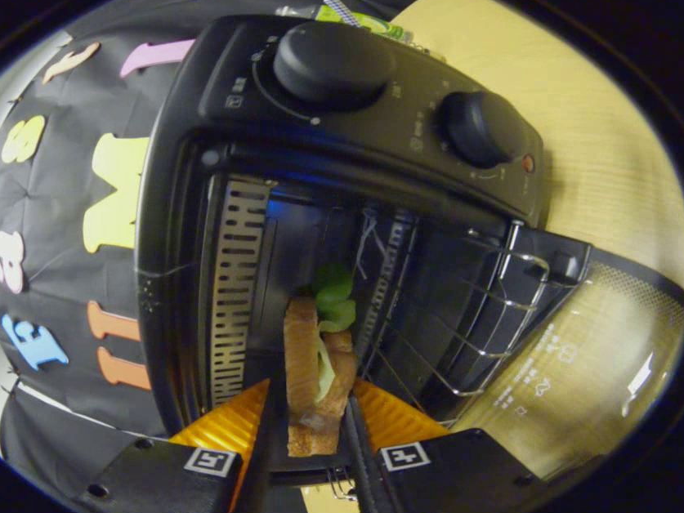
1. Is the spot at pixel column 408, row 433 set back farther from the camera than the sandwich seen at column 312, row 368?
no
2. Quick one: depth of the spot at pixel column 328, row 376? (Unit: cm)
roughly 11.3 cm
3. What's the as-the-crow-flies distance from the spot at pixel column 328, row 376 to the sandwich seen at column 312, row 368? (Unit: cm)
roughly 1.1 cm
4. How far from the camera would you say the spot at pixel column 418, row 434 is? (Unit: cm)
roughly 8.0 cm
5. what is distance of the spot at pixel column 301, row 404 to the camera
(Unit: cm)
roughly 10.3 cm
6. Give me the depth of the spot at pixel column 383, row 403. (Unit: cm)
roughly 10.8 cm
